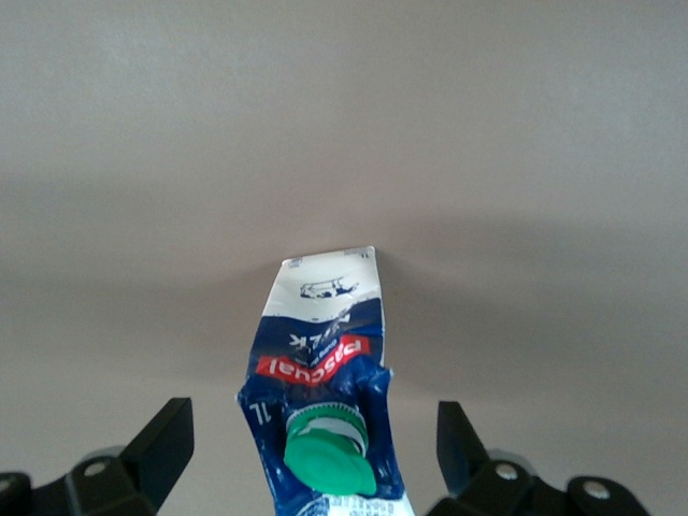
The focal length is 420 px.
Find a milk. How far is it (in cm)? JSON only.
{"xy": [324, 334], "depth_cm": 20.9}
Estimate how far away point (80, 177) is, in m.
0.32
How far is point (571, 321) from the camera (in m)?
0.35
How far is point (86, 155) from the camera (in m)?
0.32
